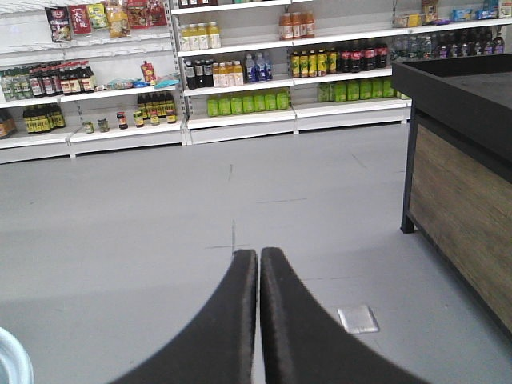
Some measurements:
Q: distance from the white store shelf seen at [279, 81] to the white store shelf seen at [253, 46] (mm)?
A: ~350 millimetres.
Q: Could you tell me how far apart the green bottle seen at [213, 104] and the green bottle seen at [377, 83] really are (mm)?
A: ~1413 millimetres.
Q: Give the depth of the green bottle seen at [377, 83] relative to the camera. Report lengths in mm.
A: ~3402 millimetres.
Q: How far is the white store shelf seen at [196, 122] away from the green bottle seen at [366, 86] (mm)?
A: ~1481 millimetres.
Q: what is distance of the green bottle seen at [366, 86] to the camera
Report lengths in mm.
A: ~3406 millimetres.
